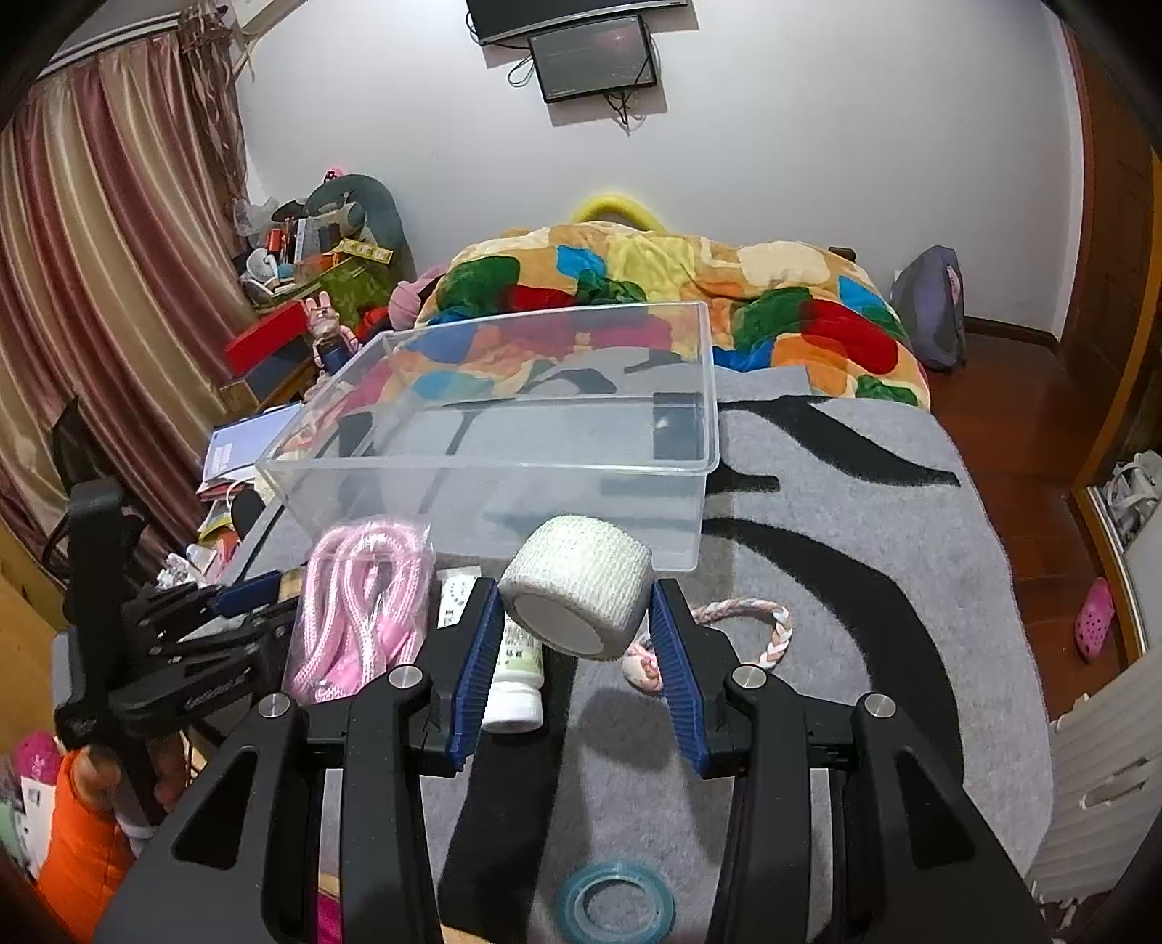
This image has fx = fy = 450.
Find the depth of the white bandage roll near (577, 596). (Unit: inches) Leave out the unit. 4.0
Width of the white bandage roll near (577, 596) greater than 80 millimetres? nope
